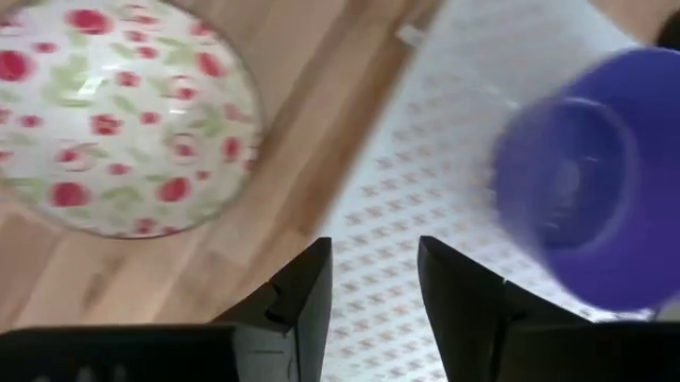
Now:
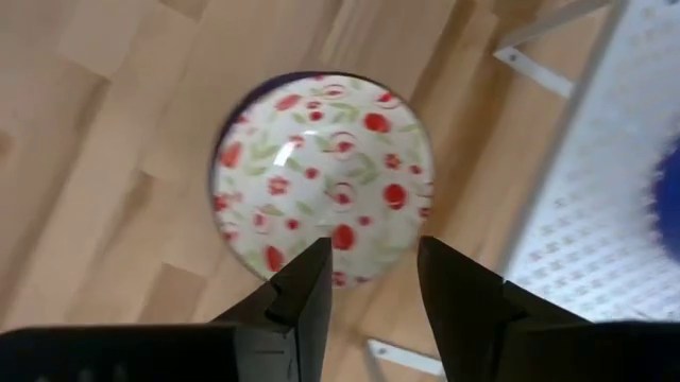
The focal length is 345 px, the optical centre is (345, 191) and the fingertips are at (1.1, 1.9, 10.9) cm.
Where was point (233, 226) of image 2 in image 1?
[4, 146]
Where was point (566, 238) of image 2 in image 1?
[393, 203]
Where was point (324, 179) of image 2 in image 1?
[165, 127]
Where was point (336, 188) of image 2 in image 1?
[177, 138]
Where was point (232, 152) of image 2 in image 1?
[8, 62]
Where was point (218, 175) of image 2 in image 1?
out of view
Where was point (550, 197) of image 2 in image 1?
[373, 156]
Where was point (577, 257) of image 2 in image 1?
[406, 226]
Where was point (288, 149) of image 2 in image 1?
[116, 85]
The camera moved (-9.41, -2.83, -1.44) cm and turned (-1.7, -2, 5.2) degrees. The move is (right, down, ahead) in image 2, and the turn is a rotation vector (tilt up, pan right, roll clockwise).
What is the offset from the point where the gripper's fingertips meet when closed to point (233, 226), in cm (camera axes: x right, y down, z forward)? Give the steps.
In image 1: (4, 146)
Lens distortion: small
Corrected for the turn = (4, 146) rotated by (1.7, 2, -5.2) degrees = (23, 167)
Parallax in x = 23 - 233 = -210 px
Pixels from centre = 23 - 345 = -322 px
Depth = (focal length * move right - pixels from centre * move ahead) / parallax = (345 * (-9.41) - (-322) * (-1.44)) / (-210) = (-3246.45 - 463.68) / (-210) = -3710.13 / (-210) = 17.7 cm
Right of the camera = (x - centre x) * depth / focal length = (233 - 345) * 17.7 / 345 = -5.7 cm
Down from the camera = (y - centre y) * depth / focal length = (226 - 191) * 17.7 / 345 = 1.8 cm
Offset = (right, down, depth) - fingertips = (-5.7, 1.8, 17.7) - (1.1, 1.9, 10.9) = (-6.8, -0.1, 6.8) cm
If I closed now, would that point be between the fingertips? no
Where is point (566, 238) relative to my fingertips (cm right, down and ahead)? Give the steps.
In image 1: (393, 203)
Lens distortion: small
Corrected for the turn = (393, 203) rotated by (1.7, 2, -5.2) degrees = (406, 188)
Parallax in x = 406 - 566 = -160 px
Pixels from centre = 406 - 345 = 61 px
Depth = (focal length * move right - pixels from centre * move ahead) / parallax = (345 * (-9.41) - 61 * (-1.44)) / (-160) = (-3246.45 - (-87.84)) / (-160) = -3158.61 / (-160) = 19.7 cm
Right of the camera = (x - centre x) * depth / focal length = (566 - 345) * 19.7 / 345 = 12.6 cm
Down from the camera = (y - centre y) * depth / focal length = (238 - 191) * 19.7 / 345 = 2.7 cm
Offset = (right, down, depth) - fingertips = (12.6, 2.7, 19.7) - (1.1, 1.9, 10.9) = (11.5, 0.8, 8.8) cm
If I closed now, would that point be between the fingertips? no
